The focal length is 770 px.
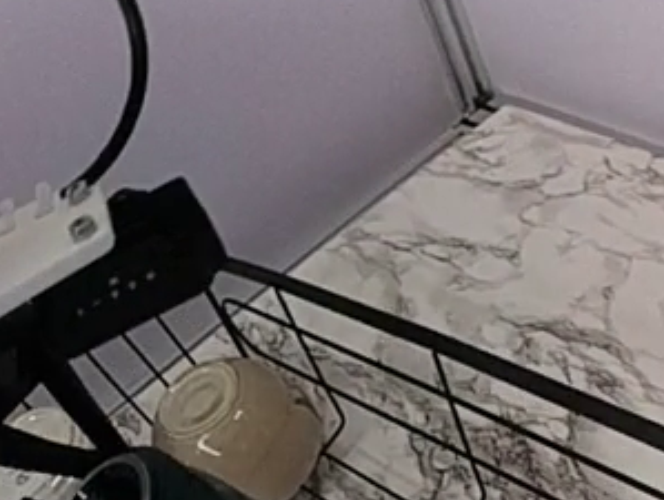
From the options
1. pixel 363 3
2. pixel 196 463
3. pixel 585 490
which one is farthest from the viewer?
pixel 363 3

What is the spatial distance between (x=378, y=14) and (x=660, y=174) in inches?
12.36

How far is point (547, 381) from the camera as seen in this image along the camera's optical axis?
0.296 metres

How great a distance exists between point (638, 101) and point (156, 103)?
413 millimetres

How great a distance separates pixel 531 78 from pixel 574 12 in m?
0.118

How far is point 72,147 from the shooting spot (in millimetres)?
601

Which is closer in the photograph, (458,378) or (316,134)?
(458,378)

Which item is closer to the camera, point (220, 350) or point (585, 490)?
point (585, 490)

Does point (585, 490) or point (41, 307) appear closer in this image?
point (41, 307)

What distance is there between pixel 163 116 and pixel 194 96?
3.4cm

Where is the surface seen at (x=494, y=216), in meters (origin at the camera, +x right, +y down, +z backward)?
(0.135, -0.029, -0.632)

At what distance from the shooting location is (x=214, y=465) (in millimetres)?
443

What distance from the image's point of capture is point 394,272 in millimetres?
626

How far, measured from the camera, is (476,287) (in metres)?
0.578

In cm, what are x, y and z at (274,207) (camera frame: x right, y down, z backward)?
(-5.5, -4.1, -74.0)

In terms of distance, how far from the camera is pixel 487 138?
0.718 metres

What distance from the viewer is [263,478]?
1.469 ft

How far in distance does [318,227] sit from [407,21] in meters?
0.231

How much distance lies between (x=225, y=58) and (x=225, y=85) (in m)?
0.024

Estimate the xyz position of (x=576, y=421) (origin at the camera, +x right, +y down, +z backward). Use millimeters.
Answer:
(153, 103, -452)

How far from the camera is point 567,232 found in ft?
1.910

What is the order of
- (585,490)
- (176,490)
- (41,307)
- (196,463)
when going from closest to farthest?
1. (41,307)
2. (176,490)
3. (585,490)
4. (196,463)

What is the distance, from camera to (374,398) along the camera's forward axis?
0.532 meters
